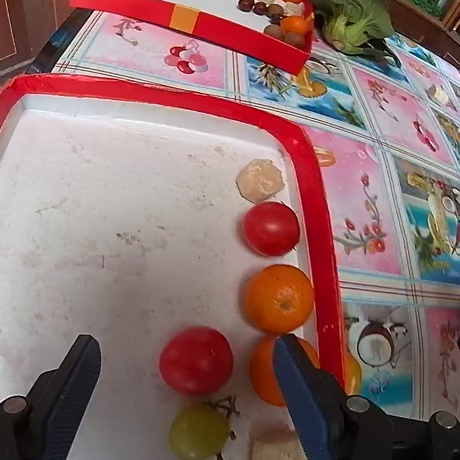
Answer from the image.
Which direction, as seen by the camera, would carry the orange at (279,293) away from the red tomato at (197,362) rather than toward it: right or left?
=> right
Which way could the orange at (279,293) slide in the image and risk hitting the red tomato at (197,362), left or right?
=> left
